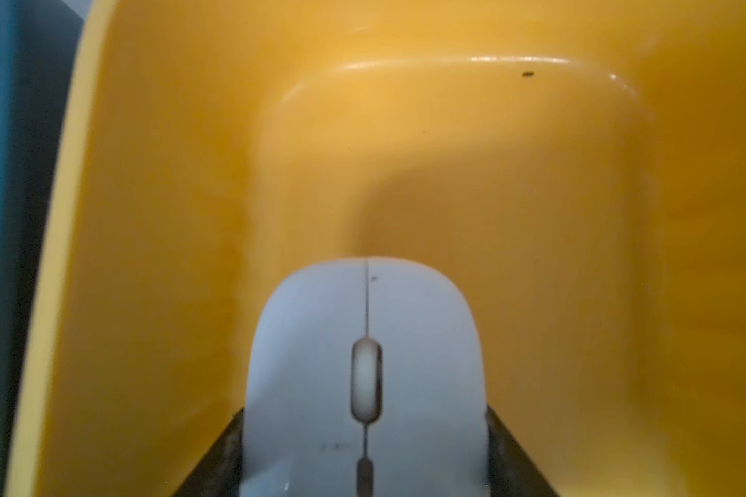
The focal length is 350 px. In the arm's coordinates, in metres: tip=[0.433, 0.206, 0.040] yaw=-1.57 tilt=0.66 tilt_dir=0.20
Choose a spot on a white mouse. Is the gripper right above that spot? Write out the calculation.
White mouse: at (365, 428)
Where the gripper would land: (366, 423)
Error right in the picture ≈ 0.004 m
Error up in the picture ≈ 0.007 m
Picture right, in the arm's axes = (cos(yaw), sin(yaw)) = (cos(-1.57), sin(-1.57)) = (0.001, -1.000)
Picture up, in the arm's axes = (-sin(yaw), cos(yaw)) = (1.000, 0.001)
Move = error right × picture right + error up × picture up = 0.004 × (0.001, -1.000) + 0.007 × (1.000, 0.001) = (0.007, -0.004) m
New position = tip + move = (0.433, 0.206) + (0.007, -0.004) = (0.440, 0.202) m
Length of the move = √(0.007² + (-0.004)²) = 0.008 m
Lined up (within 0.02 m)? 0.008 < 0.02, so yes
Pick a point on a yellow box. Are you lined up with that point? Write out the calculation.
Yellow box: at (561, 110)
Where the gripper would land: (366, 423)
Error right in the picture ≈ 0.066 m
Error up in the picture ≈ 0.092 m
Picture right, in the arm's axes = (cos(yaw), sin(yaw)) = (cos(-1.57), sin(-1.57)) = (0.001, -1.000)
Picture up, in the arm's axes = (-sin(yaw), cos(yaw)) = (1.000, 0.001)
Move = error right × picture right + error up × picture up = 0.066 × (0.001, -1.000) + 0.092 × (1.000, 0.001) = (0.092, -0.066) m
New position = tip + move = (0.433, 0.206) + (0.092, -0.066) = (0.525, 0.140) m
Length of the move = √(0.092² + (-0.066)²) = 0.113 m
Lined up (within 0.02 m)? 0.113 ≥ 0.02, so no
